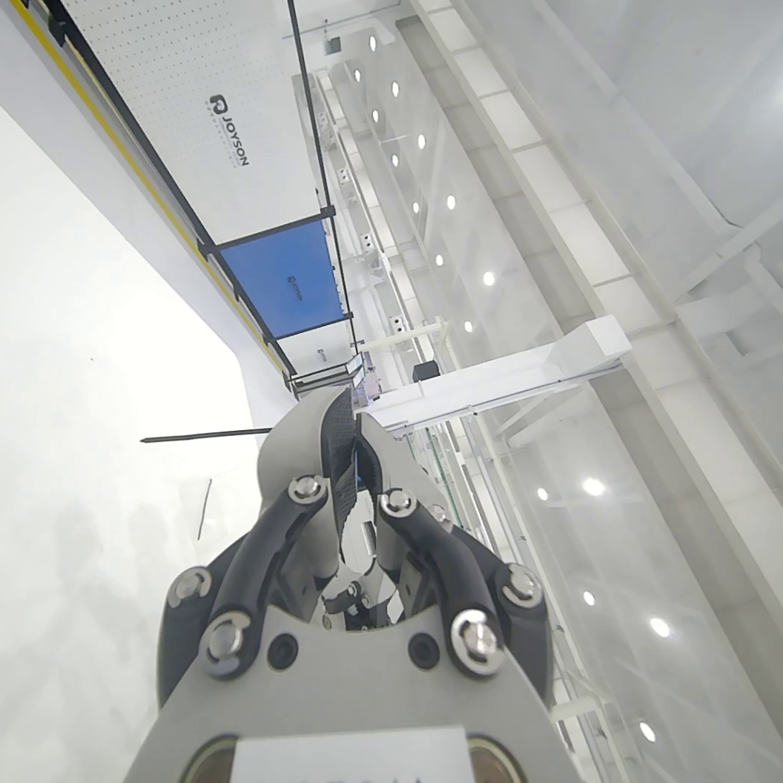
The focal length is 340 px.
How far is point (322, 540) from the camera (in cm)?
9.5
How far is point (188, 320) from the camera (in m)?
0.57
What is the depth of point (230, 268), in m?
2.41
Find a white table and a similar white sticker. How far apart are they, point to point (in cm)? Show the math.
White table: at (31, 369), depth ~ 26.1 cm
Similar white sticker: at (345, 757), depth ~ 4.8 cm
Gap in the image plane ~ 26.6 cm
Depth gap = 26.1 - 4.8 = 21.3 cm
Straight-line distance = sqrt(gap in the image plane**2 + depth gap**2) = sqrt(26.6**2 + 21.3**2) = 34.1 cm
